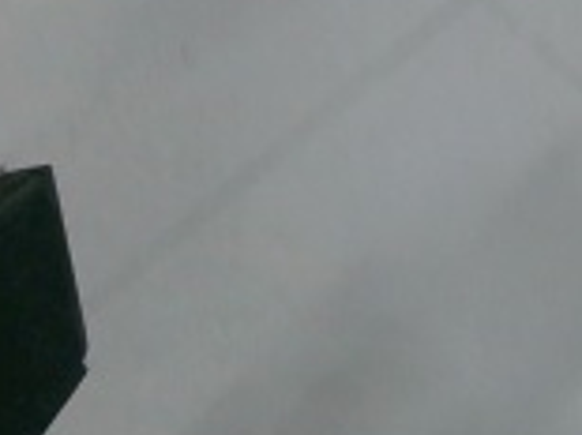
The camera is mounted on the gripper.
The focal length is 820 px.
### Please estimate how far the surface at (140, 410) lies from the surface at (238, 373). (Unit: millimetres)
Roughly 17 mm.

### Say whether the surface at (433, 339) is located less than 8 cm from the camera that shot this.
No.

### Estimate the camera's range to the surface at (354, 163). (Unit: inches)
I'd estimate 6.1 in.

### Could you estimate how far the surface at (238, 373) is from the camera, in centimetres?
Maybe 14.3 cm.

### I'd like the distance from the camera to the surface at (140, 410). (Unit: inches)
It's roughly 5.6 in from the lens.

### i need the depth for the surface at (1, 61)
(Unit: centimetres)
Roughly 17.0 cm from the viewpoint.

